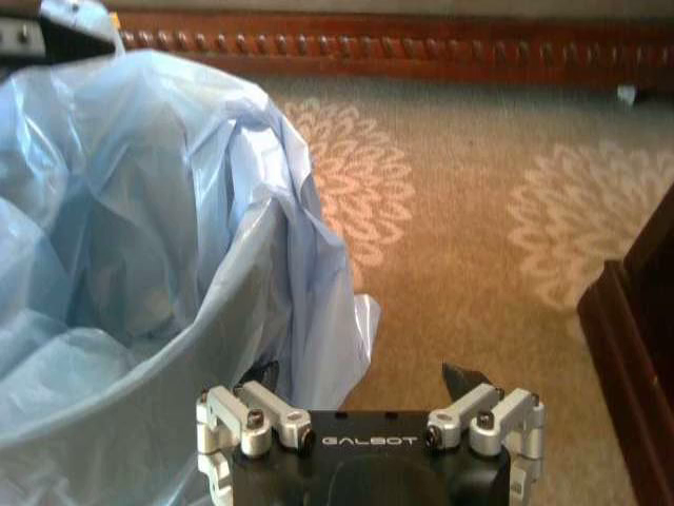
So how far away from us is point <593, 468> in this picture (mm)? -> 363mm.
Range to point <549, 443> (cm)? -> 37.8cm.
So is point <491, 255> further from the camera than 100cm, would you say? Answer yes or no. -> No.
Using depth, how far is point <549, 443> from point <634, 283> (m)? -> 0.170m.
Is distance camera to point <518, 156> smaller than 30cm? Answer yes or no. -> No.
